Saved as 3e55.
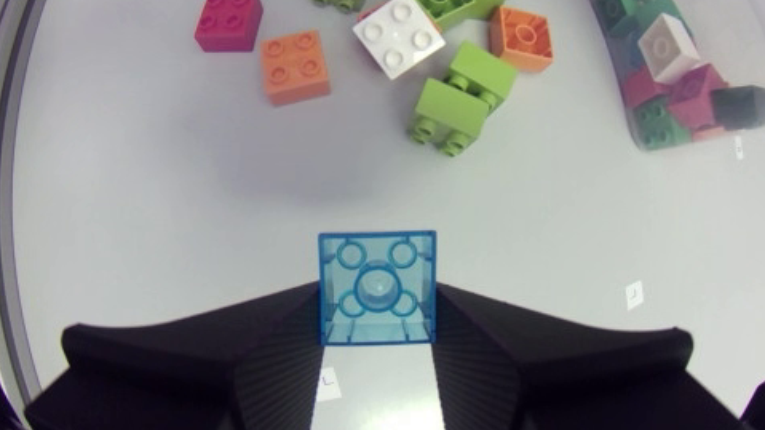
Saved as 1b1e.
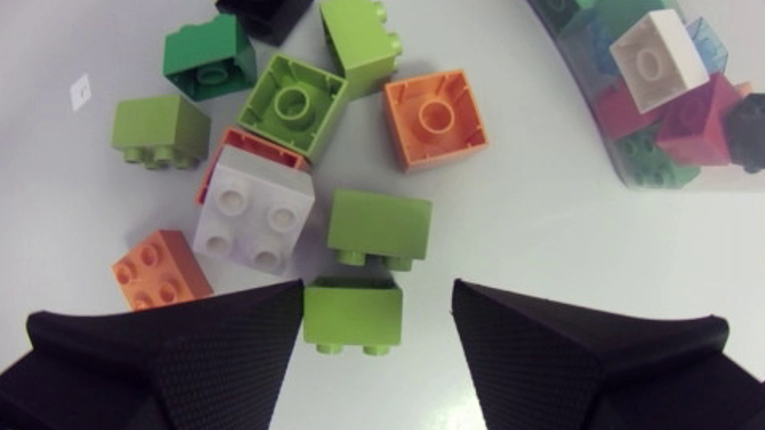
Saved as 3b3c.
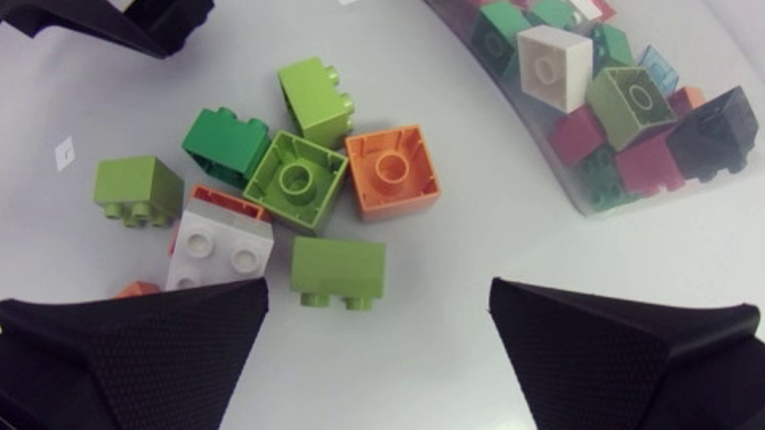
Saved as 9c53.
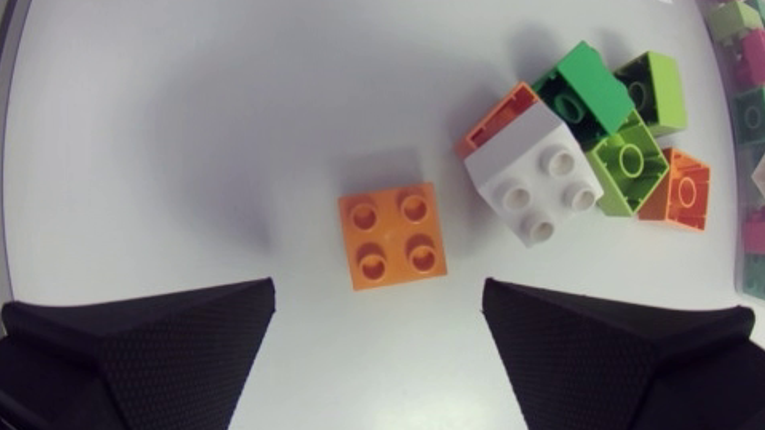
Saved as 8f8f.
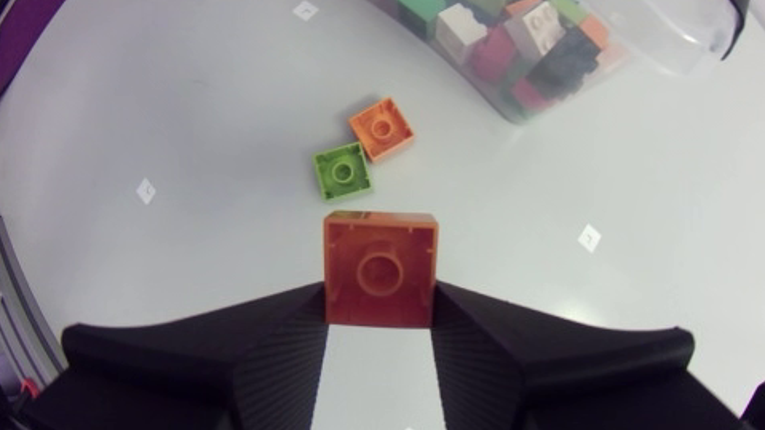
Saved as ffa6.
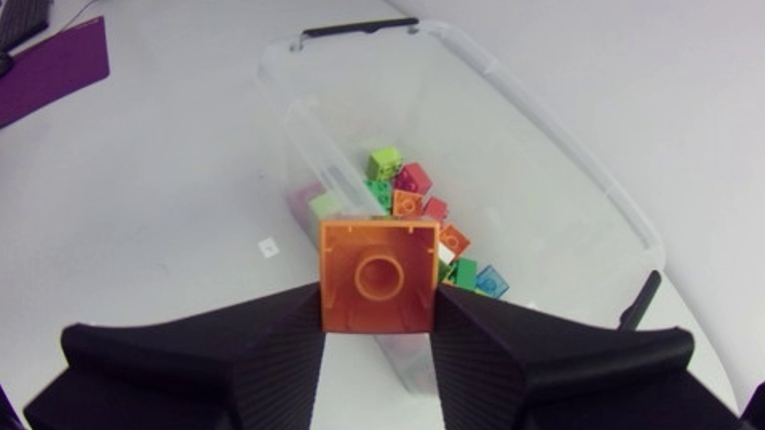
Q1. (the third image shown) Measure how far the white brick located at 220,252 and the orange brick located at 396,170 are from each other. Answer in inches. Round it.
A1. 3

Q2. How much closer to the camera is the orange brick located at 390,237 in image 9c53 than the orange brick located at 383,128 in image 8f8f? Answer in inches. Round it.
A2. 5

